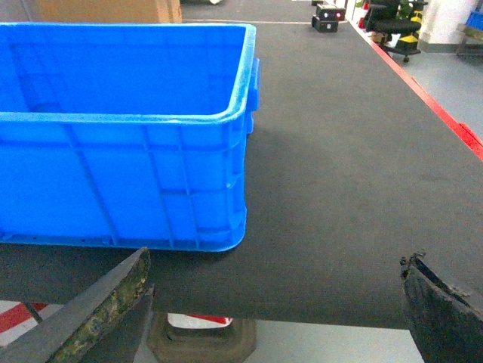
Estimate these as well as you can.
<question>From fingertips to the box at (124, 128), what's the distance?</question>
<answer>Around 186 millimetres.</answer>
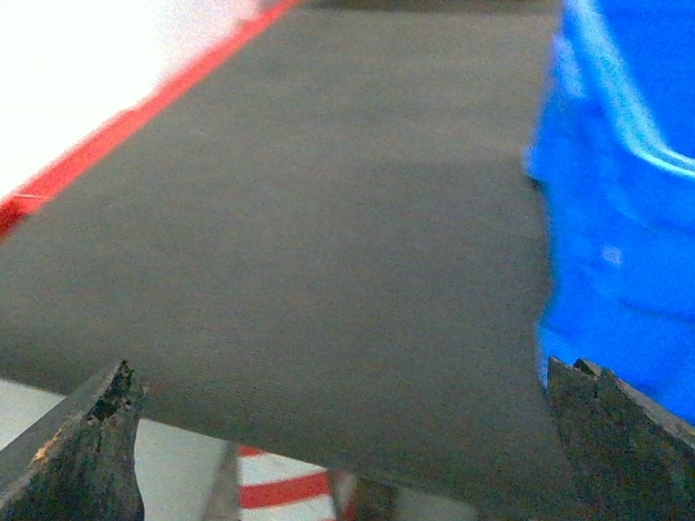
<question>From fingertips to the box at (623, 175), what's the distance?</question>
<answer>Around 187 millimetres.</answer>
